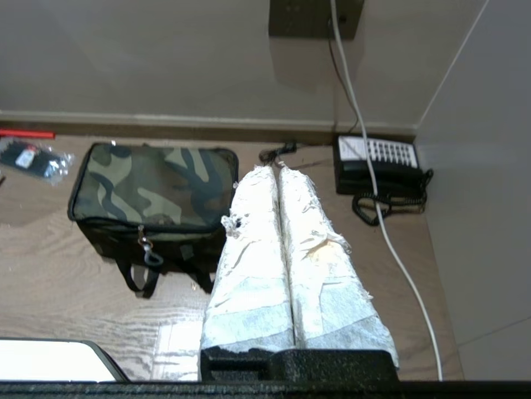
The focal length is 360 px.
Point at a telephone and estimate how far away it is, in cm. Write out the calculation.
Location: (402, 179)
Opposite edges: (335, 180), (430, 180)
Size in the image = 430 - 335 = 95 px
Real size: about 22.3 cm
Distance = focal length * real size / size in the image = 360 * 22.3 / 95 = 84.5 cm
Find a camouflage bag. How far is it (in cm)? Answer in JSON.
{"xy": [151, 193], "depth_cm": 68.9}
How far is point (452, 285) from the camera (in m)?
0.72
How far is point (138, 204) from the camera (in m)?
0.67
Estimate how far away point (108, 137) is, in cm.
98.4
